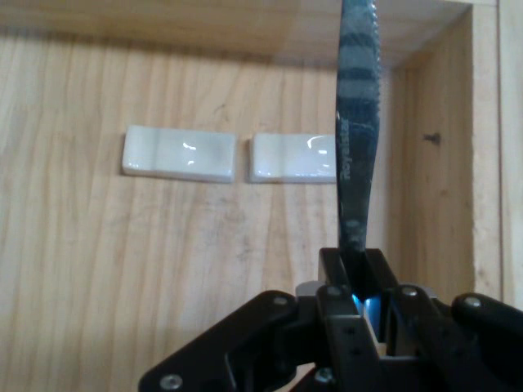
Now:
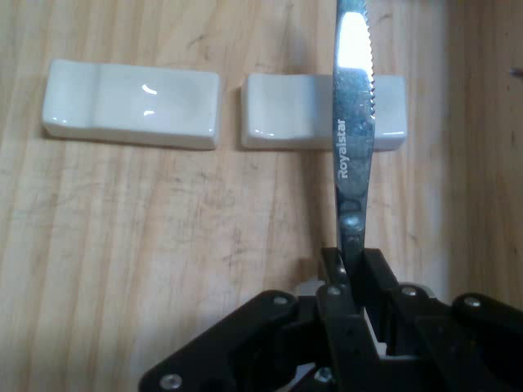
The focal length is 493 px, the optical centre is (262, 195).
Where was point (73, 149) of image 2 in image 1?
[140, 182]
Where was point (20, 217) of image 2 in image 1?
[107, 227]
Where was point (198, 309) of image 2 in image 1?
[221, 288]
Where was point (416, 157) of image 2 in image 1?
hidden
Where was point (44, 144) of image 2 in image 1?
[121, 179]
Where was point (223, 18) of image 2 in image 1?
[238, 92]
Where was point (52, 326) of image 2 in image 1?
[128, 297]
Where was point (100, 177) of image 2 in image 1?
[157, 201]
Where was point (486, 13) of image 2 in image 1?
[418, 89]
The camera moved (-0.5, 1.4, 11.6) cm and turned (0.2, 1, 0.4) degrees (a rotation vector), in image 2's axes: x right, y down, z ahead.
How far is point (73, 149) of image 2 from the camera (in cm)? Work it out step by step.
Match in image 1: (140, 182)
Lens distortion: small
With the camera's turn undone = (140, 182) rotated by (-0.2, -1, -0.4) degrees = (131, 185)
Shift in x = 131 − 73 = 58 px
Pixels from centre = 131 − 262 = -131 px
Depth = (focal length × move right − pixels from centre × move ahead) ÷ shift = (493 × (-0.5) − (-131) × 11.6) ÷ 58 = (-246.5 − (-1519.6)) ÷ 58 = 1273.1 ÷ 58 = 21.9 cm
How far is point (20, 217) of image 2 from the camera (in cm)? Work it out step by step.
Match in image 1: (107, 227)
Lens distortion: small
With the camera's turn undone = (107, 227) rotated by (-0.2, -1, -0.4) degrees = (98, 230)
Shift in x = 98 − 20 = 78 px
Pixels from centre = 98 − 262 = -164 px
Depth = (focal length × move right − pixels from centre × move ahead) ÷ shift = (493 × (-0.5) − (-164) × 11.6) ÷ 78 = (-246.5 − (-1902.4)) ÷ 78 = 1655.9 ÷ 78 = 21.2 cm
